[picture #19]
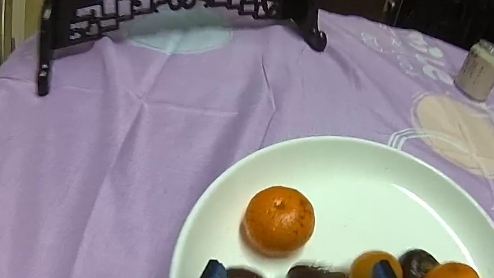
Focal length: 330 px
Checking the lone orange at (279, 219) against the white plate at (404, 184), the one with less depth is the lone orange.
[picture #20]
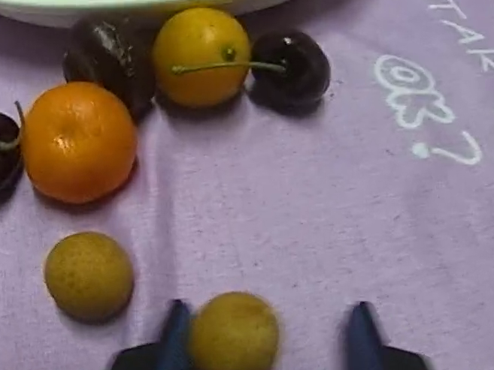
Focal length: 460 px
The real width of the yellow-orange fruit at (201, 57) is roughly 3.4 centimetres.
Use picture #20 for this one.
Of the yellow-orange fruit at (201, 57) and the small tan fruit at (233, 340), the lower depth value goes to the small tan fruit.
